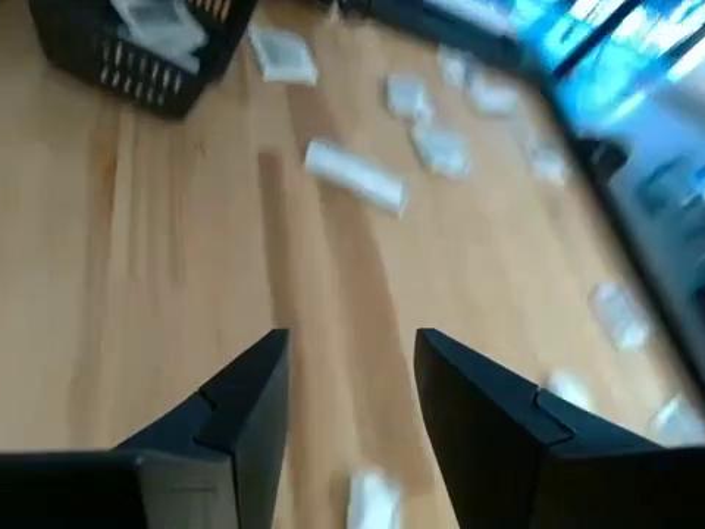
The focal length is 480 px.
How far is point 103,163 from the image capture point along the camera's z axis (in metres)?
0.260

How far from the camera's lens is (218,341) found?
244 millimetres

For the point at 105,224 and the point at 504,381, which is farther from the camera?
the point at 105,224

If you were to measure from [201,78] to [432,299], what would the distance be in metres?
0.210

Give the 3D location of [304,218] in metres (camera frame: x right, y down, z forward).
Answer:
(-0.033, -0.031, 0.319)

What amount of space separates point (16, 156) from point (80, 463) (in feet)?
0.872

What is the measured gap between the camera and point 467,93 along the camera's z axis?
1.767ft

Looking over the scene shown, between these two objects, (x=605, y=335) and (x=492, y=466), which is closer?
(x=492, y=466)

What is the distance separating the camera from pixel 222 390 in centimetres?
7.2

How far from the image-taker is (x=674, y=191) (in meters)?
3.095

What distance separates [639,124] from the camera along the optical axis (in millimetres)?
3309

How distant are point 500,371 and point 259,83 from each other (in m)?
0.340

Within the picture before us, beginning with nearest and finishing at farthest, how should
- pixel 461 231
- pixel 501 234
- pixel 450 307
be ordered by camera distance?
1. pixel 450 307
2. pixel 461 231
3. pixel 501 234

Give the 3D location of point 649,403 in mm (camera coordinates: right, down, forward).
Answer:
(249, 117, 417)

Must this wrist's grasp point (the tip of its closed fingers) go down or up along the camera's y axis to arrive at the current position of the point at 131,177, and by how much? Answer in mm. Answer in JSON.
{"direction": "up", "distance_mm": 69}

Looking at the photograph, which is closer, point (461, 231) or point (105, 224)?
point (105, 224)

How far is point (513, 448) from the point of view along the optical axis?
2.60 inches

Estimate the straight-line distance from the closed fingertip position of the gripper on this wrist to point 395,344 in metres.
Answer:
0.200

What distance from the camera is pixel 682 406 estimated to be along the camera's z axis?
43.8 centimetres

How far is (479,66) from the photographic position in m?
0.588

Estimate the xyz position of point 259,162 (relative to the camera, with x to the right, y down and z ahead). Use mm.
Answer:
(-65, -70, 324)

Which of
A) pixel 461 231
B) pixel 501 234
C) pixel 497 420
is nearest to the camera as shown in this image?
pixel 497 420

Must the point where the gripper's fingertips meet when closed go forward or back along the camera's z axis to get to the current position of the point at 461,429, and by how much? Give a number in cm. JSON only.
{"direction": "back", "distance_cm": 2.8}

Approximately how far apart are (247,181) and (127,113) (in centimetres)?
8.5

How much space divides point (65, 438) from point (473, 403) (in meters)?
0.184

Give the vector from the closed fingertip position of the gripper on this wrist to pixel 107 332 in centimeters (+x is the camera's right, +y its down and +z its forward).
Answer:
(-11.8, 1.4, 10.7)
